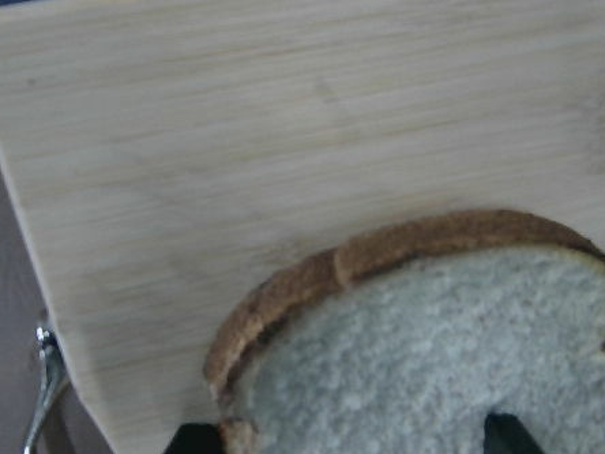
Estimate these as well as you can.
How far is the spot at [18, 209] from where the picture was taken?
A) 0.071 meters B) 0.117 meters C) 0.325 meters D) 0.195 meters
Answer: B)
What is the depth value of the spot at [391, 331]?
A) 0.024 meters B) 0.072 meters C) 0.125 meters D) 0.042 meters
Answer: C)
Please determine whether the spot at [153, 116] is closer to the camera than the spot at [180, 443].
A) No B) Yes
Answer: B)
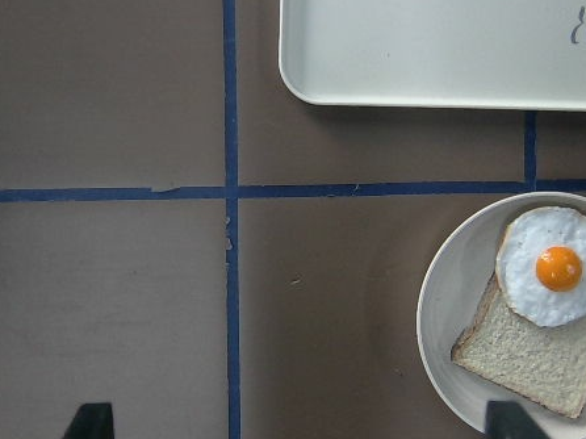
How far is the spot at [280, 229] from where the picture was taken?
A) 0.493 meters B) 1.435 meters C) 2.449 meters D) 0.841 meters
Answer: A)
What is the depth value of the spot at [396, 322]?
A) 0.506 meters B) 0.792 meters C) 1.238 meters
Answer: A)
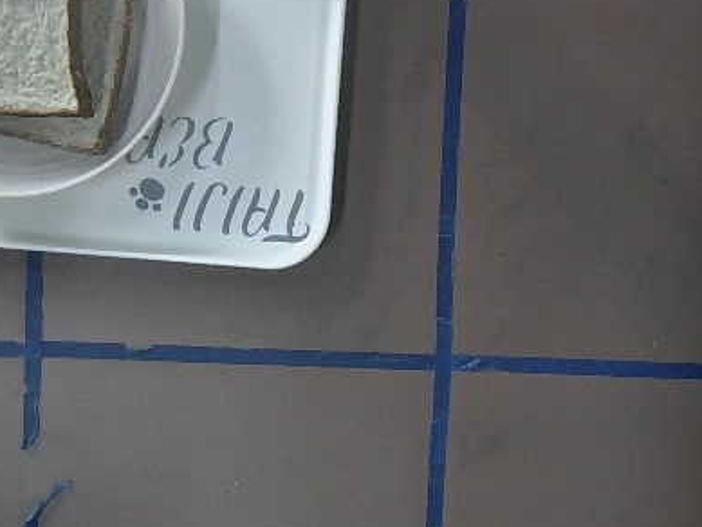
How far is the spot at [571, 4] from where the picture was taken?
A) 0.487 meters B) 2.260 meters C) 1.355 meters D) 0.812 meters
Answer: A)
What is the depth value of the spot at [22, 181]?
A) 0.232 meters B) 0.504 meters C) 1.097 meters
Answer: B)
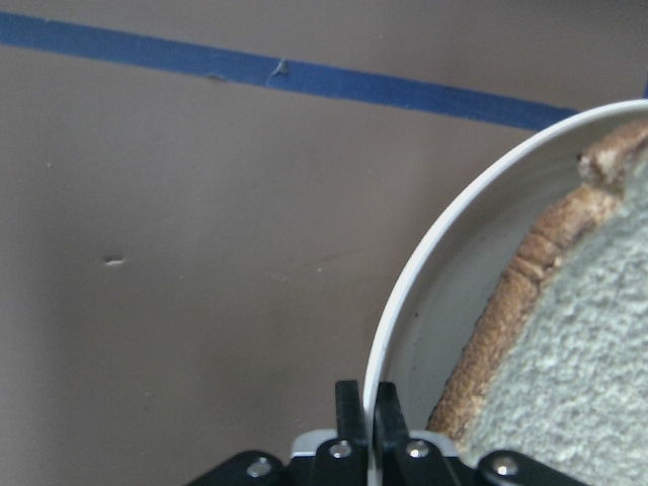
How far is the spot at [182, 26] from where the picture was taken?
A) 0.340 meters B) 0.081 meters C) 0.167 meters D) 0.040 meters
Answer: C)
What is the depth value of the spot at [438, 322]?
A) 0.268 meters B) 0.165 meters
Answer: B)
